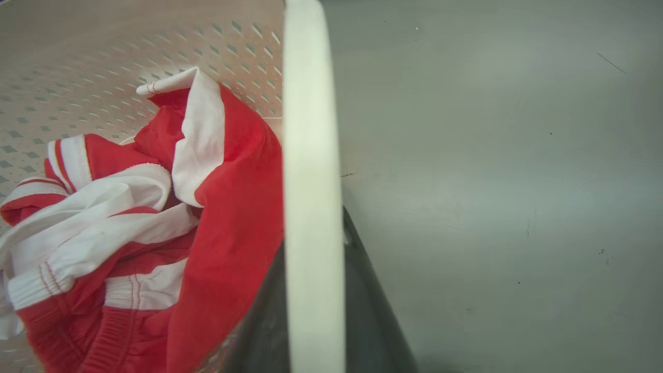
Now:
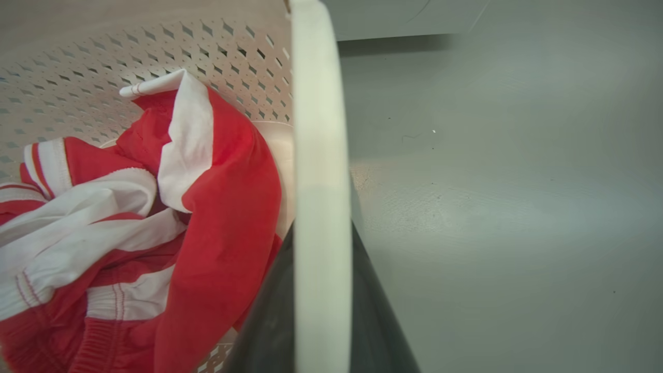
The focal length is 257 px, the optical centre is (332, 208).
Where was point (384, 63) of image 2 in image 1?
out of view
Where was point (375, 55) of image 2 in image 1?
out of view
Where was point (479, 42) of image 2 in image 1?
out of view
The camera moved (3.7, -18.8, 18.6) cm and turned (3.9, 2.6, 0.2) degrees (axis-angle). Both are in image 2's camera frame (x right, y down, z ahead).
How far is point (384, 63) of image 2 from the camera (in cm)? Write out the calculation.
Same point in image 1: out of view, so can't triangulate
Depth by eye ≈ 21.4 cm
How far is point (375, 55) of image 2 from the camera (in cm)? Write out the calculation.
Same point in image 1: out of view, so can't triangulate
Depth by eye ≈ 21.6 cm
